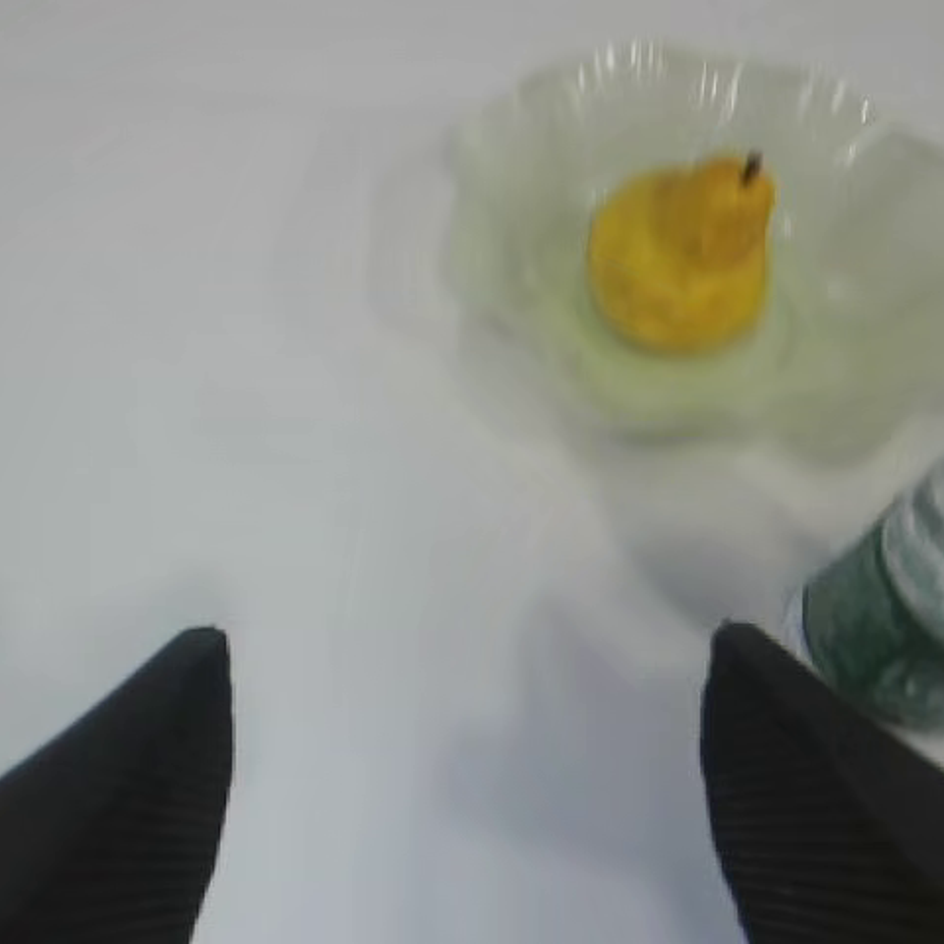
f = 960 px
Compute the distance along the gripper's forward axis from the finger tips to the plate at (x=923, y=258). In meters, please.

0.287 meters

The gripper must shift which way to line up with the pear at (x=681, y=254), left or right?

right

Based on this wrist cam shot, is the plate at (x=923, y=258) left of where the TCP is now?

nope

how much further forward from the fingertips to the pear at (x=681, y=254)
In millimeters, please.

244 millimeters

